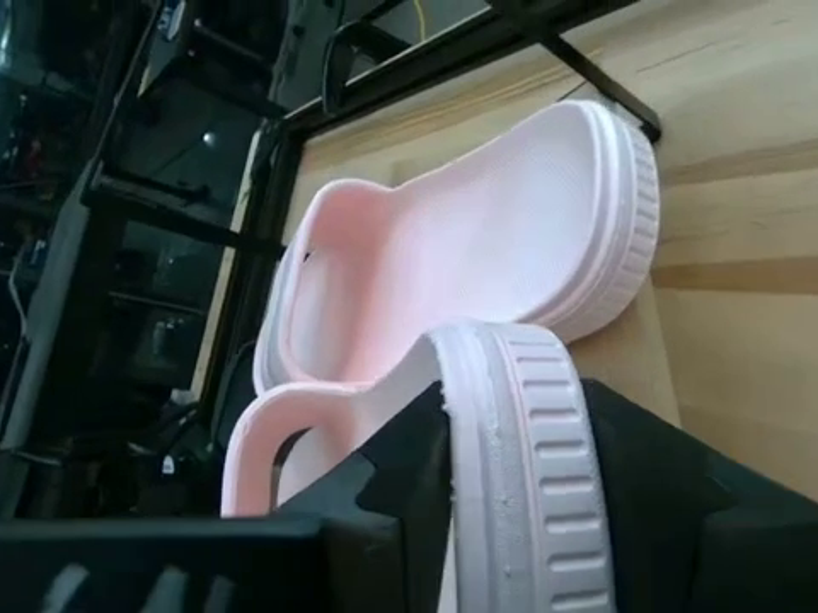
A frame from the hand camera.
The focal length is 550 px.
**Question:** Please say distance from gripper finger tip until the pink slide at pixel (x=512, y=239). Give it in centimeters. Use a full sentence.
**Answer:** The gap from the gripper tips to the pink slide at pixel (x=512, y=239) is around 8.5 cm.

